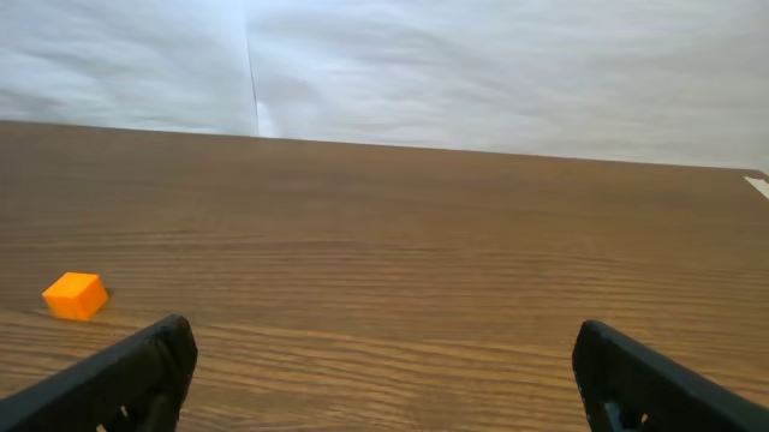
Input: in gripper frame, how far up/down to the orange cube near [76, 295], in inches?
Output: down 4.8 in
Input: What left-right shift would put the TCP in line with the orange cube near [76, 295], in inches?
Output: left 9.5 in
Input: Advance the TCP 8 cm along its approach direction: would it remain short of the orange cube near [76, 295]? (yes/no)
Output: yes
